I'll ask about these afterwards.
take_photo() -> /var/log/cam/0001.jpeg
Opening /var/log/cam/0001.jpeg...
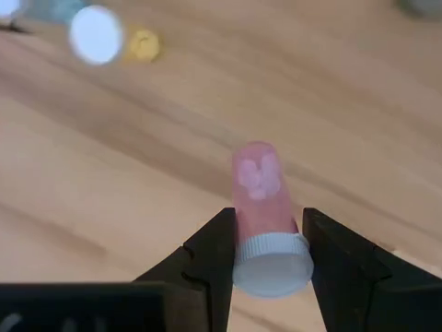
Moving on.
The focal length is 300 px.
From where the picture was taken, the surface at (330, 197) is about 10 inches away.
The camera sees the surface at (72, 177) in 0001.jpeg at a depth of 12 inches.
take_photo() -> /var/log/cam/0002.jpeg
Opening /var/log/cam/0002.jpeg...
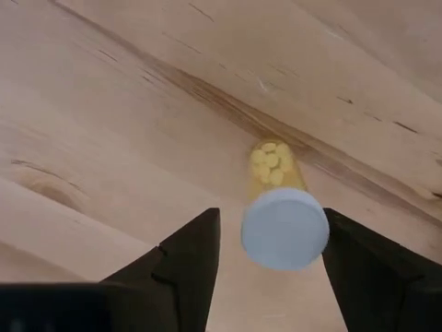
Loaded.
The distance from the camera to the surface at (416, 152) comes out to 5 inches.
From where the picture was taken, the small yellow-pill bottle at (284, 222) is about 3 inches away.
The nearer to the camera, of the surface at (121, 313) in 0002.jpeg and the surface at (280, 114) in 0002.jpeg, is the surface at (121, 313) in 0002.jpeg.
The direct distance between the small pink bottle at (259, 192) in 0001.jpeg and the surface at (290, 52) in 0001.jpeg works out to 5 inches.
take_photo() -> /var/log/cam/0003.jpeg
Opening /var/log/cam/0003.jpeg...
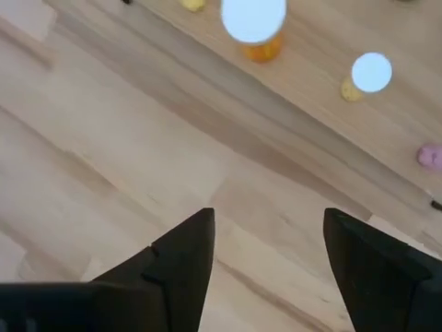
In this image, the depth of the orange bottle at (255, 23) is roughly 8 inches.
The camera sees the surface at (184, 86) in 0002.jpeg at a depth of 5 inches.
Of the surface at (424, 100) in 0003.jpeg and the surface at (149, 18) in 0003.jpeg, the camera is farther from the surface at (149, 18) in 0003.jpeg.
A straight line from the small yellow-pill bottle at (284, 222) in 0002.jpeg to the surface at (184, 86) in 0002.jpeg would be 3 inches long.
